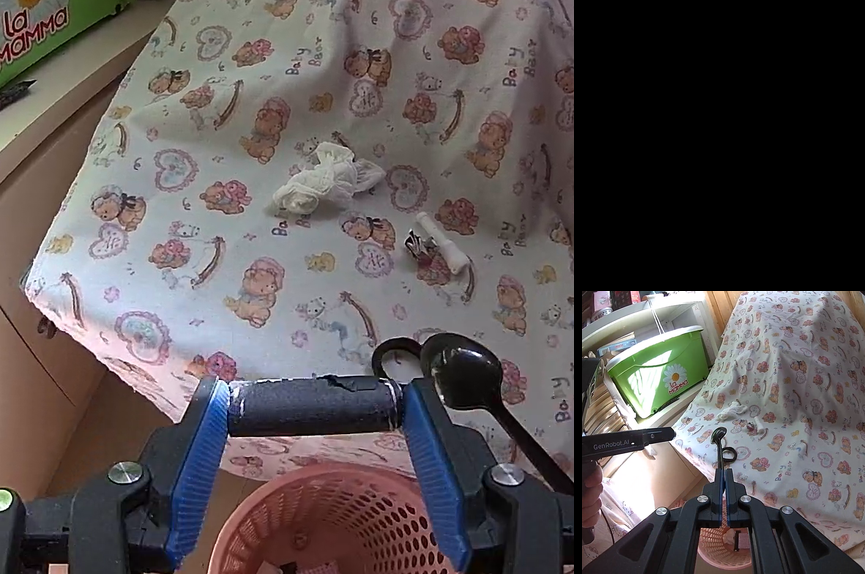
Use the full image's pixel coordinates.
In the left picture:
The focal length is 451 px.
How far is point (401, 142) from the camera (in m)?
0.324
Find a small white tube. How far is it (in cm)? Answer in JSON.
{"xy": [439, 241], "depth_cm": 29.7}
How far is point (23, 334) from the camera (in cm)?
37.4
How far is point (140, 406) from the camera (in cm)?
60.6
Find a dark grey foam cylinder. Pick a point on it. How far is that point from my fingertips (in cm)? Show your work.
Where the fingertips would meet: at (311, 388), depth ≈ 13.1 cm
Dark grey foam cylinder: at (311, 407), depth ≈ 12.5 cm
Forward = object depth - fingertip depth = 12.5 - 13.1 = -0.6 cm
Right of the fingertips ≈ 0.0 cm
Down from the fingertips ≈ 0.5 cm
Total distance = √(forward² + right² + down²) = √((-0.6)² + 0.0² + 0.5²) = 0.8 cm
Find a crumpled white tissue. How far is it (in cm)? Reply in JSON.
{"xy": [326, 179], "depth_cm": 29.5}
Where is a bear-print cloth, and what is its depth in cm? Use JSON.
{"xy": [534, 112], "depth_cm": 28.6}
